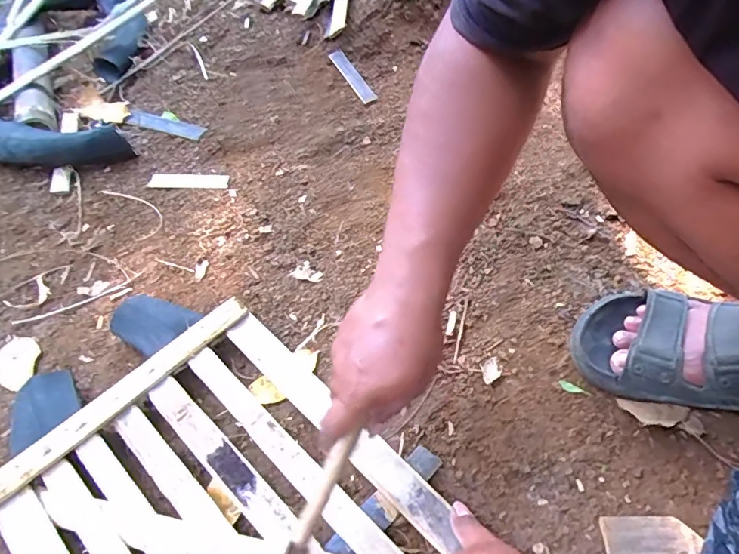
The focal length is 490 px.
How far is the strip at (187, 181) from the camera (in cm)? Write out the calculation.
Opposite edges: (149, 181), (228, 182)
Real size ≈ 11.8 cm
Size in pixels = sqrt((228 - 149)^2 + (182 - 181)^2) = 79 px
Distance from the camera = focal length * real size / size in pixels = 490 * 11.8 / 79 = 73.2 cm
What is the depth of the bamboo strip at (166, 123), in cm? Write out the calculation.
Opposite edges: (129, 116), (203, 134)
Real size ≈ 12.7 cm
Size in pixels = sqrt((203 - 129)^2 + (134 - 116)^2) = 76 px
Distance from the camera = focal length * real size / size in pixels = 490 * 12.7 / 76 = 81.9 cm
